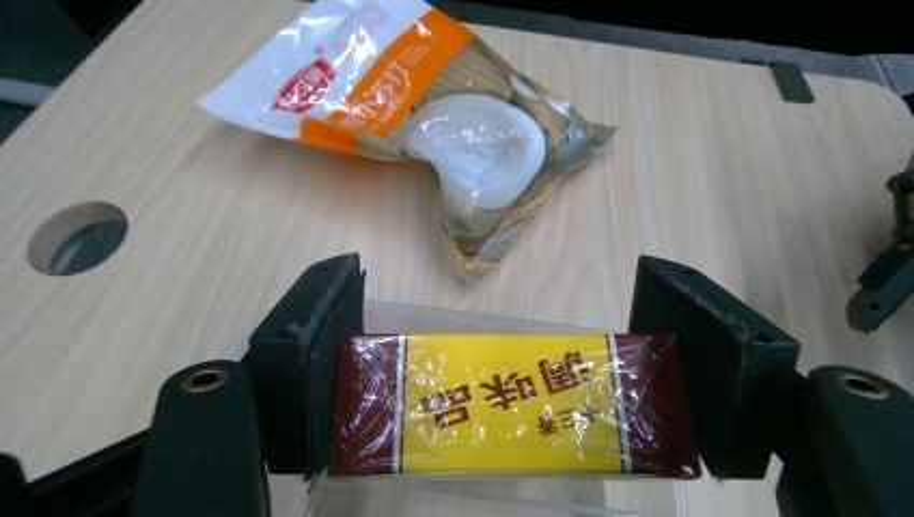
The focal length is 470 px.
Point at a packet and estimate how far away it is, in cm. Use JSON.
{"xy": [376, 80], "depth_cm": 28.0}
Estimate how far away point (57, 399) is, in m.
0.213
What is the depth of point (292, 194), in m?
0.280
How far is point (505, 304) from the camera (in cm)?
24.7
